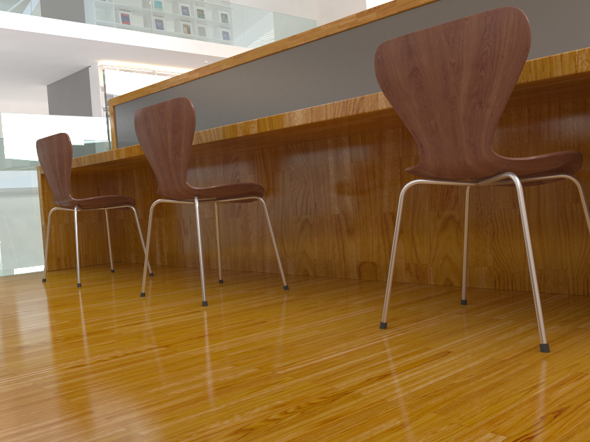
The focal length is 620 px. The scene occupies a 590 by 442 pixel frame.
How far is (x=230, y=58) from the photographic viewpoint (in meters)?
2.95

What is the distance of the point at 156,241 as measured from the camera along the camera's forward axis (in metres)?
3.51

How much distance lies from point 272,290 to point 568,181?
106cm

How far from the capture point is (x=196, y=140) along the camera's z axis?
7.71 ft

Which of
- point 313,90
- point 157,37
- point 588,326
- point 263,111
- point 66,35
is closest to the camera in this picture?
point 588,326

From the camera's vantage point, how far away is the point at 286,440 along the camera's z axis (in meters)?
0.85

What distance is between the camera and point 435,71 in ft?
4.42

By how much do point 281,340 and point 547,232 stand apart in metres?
0.91

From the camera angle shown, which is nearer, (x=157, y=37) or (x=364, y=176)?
(x=364, y=176)

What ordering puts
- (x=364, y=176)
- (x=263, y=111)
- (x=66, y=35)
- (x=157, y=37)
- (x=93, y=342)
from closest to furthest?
(x=93, y=342), (x=364, y=176), (x=263, y=111), (x=66, y=35), (x=157, y=37)

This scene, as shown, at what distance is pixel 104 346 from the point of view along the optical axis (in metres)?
1.51

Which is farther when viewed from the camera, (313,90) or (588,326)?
(313,90)

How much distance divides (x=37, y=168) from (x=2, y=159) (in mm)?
191

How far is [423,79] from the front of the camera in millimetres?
1377

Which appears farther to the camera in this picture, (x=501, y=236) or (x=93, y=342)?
(x=501, y=236)

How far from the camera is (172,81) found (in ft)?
10.9

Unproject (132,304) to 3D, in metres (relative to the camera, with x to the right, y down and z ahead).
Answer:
(-0.56, 0.29, 2.14)

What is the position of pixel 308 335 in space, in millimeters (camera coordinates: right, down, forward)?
(34, 276, 1483)

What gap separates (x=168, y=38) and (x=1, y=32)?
96.2 inches

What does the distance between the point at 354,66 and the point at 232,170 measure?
84cm

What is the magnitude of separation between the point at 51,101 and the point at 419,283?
11.0m

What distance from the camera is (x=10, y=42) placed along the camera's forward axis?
8.67 meters

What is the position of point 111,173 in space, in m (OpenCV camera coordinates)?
(-1.13, -0.29, 3.82)
